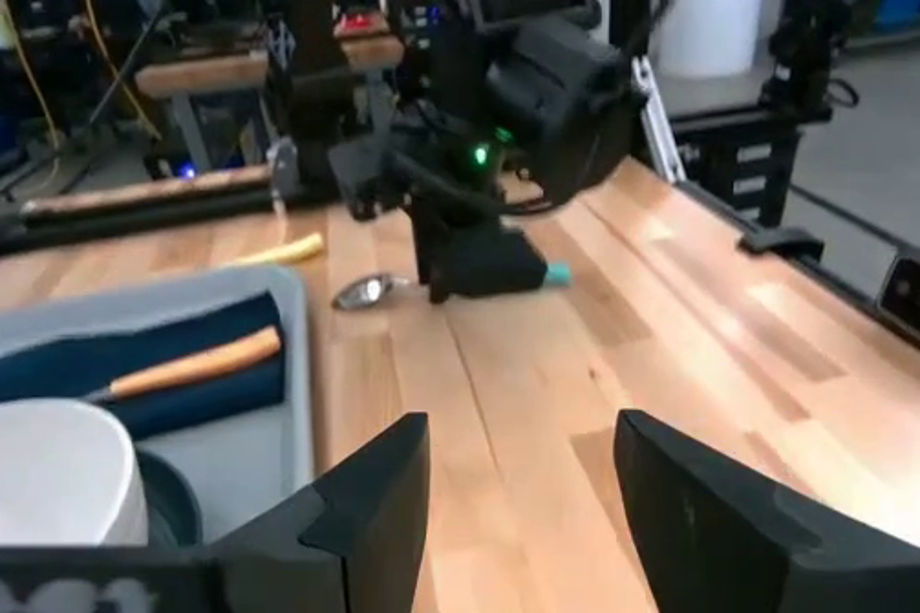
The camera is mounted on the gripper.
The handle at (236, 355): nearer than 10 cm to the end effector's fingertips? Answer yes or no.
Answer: No.
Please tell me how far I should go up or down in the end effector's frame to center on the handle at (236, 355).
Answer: Down: 9.3 cm.
